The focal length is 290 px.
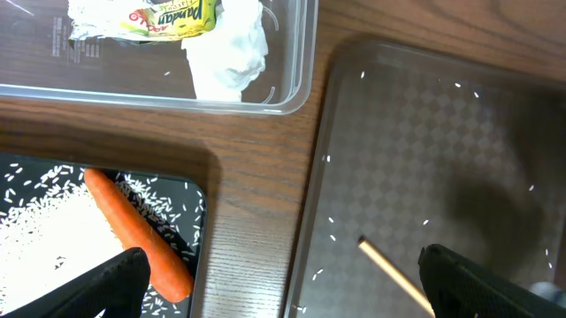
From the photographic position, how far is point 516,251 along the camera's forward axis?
302 mm

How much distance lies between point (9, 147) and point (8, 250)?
9.2cm

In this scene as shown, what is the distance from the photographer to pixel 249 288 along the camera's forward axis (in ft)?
0.919

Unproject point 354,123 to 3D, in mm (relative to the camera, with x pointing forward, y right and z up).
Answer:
(282, 67, 35)

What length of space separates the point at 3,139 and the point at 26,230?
8.5 centimetres

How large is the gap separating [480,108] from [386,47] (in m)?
0.118

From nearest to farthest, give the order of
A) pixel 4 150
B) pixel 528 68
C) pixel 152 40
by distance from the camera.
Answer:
pixel 152 40 < pixel 4 150 < pixel 528 68

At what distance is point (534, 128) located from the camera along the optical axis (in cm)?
30.0

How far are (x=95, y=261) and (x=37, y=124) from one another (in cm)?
13.5

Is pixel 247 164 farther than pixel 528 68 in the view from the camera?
No

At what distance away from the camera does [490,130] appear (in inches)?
11.63

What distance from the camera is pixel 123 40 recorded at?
260 millimetres

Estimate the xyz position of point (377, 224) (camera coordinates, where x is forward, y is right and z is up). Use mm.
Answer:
(287, 92, -66)

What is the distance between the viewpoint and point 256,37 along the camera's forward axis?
10.02 inches

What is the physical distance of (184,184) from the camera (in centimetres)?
26.8

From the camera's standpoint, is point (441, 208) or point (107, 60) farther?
point (441, 208)

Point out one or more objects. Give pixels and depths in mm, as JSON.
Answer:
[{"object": "carrot", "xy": [140, 238], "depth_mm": 243}, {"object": "green-yellow wrapper", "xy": [172, 18], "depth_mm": 235}, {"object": "white tissue", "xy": [232, 54], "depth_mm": 248}]

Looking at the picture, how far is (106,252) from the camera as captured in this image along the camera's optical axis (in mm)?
261
